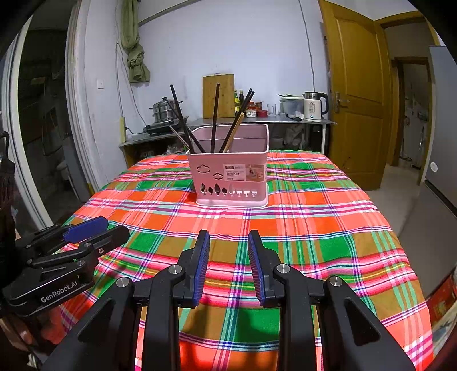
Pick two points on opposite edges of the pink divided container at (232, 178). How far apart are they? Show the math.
True size ~ 13.6 cm
Opposite edges: (189, 165), (266, 165)
Apparent size = 266 - 189 = 77 px
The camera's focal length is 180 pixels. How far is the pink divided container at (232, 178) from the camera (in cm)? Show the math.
Depth = focal length * true size / apparent size = 180 * 13.6 / 77 = 31.8 cm
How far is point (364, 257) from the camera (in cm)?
17.8
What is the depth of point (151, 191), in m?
0.403
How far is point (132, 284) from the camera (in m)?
0.065
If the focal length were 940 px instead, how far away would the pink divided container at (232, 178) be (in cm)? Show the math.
Depth = focal length * true size / apparent size = 940 * 13.6 / 77 = 166.0 cm
